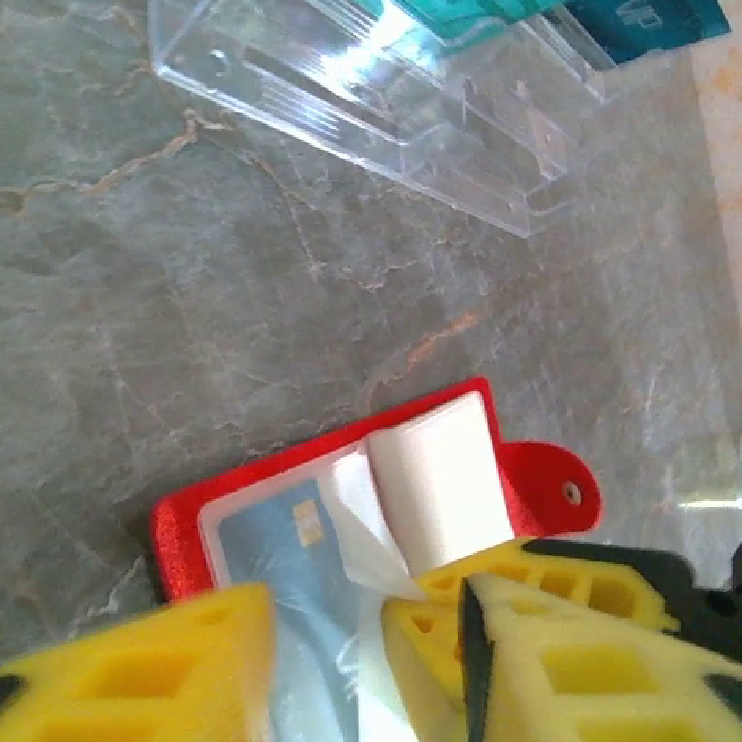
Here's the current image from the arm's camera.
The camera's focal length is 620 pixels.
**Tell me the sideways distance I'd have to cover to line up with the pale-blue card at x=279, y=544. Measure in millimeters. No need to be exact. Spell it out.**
Left by twenty-three millimetres.

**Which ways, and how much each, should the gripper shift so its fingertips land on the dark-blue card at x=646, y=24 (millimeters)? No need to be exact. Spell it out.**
Right by one hundred five millimetres / up by ninety-two millimetres / forward by two hundred four millimetres.

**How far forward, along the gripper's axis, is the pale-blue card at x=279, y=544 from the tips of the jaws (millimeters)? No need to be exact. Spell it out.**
Fifty-five millimetres.

